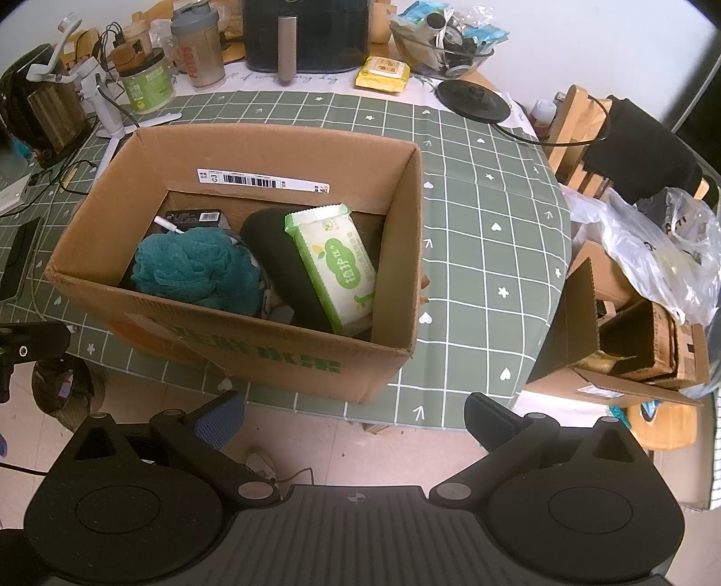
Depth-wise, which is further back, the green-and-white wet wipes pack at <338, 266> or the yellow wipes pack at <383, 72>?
The yellow wipes pack.
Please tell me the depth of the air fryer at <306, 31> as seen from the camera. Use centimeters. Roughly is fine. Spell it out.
Forty-five centimetres.
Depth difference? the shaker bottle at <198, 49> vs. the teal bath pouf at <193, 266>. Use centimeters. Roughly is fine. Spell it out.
Nineteen centimetres.
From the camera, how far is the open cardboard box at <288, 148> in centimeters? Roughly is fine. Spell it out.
Twenty-five centimetres.
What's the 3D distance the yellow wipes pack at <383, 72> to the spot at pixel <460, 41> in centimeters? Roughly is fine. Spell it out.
Nineteen centimetres.
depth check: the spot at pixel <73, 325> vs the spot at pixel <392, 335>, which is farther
The spot at pixel <73, 325>.
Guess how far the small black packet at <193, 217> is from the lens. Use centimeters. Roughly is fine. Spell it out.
Thirty-two centimetres.
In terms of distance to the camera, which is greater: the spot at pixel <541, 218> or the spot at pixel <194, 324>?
The spot at pixel <541, 218>.
